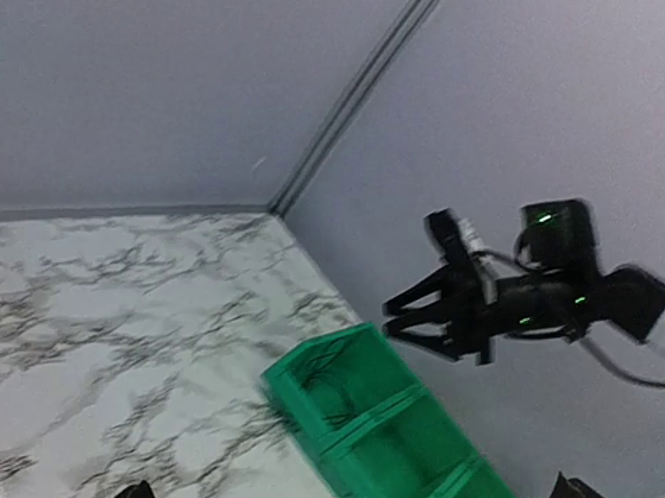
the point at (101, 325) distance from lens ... 49.4 cm
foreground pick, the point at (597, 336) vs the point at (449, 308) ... the point at (449, 308)
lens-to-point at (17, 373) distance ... 38.7 cm
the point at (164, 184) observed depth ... 70.7 cm
